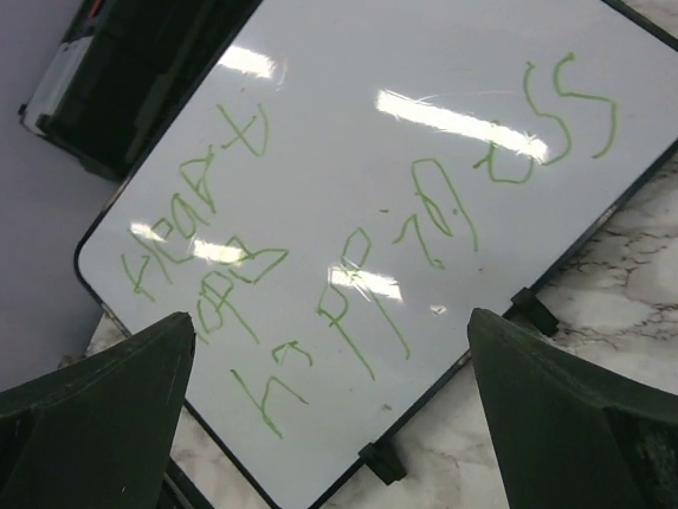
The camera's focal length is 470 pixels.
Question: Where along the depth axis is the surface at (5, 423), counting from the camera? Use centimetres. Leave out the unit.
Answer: 6.7

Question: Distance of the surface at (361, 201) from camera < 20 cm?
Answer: Nope.

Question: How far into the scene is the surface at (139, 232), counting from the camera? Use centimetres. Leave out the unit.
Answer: 39.2

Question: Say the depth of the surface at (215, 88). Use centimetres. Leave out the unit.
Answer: 37.0

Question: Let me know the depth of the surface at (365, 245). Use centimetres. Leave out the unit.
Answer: 33.3

